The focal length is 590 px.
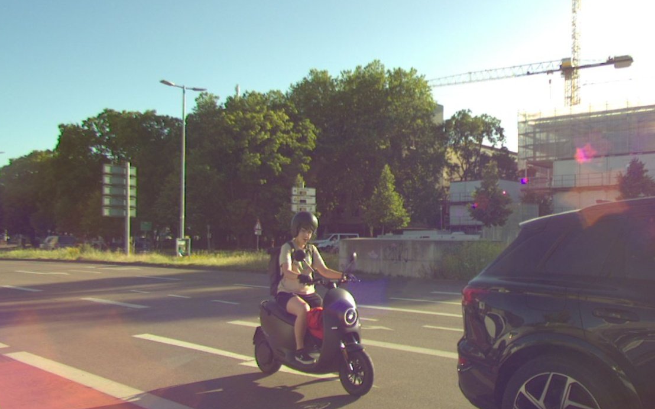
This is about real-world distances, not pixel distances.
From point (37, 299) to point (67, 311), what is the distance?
3.28 m

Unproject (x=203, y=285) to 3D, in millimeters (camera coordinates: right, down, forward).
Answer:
(-3573, 2318, 18029)

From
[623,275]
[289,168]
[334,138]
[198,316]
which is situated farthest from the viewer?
[334,138]

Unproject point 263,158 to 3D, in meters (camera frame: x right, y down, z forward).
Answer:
(-6.50, -4.60, 63.38)

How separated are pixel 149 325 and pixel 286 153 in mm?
60639

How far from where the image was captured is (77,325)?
1048cm

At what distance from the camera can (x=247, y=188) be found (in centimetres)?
6497

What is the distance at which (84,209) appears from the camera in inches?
3369

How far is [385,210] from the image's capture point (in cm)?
4066

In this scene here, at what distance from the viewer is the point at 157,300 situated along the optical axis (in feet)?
46.3

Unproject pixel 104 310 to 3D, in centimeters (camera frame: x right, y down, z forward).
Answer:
(-448, 211, 1276)

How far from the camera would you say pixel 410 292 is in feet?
45.7

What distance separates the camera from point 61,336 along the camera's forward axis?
9.39 meters

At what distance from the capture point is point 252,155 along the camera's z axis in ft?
216

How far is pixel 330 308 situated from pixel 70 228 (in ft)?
274

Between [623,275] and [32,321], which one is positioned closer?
[623,275]

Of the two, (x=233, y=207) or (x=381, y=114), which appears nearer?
(x=233, y=207)

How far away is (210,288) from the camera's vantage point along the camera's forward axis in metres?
17.1

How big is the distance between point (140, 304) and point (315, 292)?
8.49 meters

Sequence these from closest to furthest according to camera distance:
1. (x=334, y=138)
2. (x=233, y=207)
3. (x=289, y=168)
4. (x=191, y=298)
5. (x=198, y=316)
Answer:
(x=198, y=316) → (x=191, y=298) → (x=233, y=207) → (x=289, y=168) → (x=334, y=138)

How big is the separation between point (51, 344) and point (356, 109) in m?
73.8

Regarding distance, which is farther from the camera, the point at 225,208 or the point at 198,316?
the point at 225,208

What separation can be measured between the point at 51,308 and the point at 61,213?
7473 centimetres
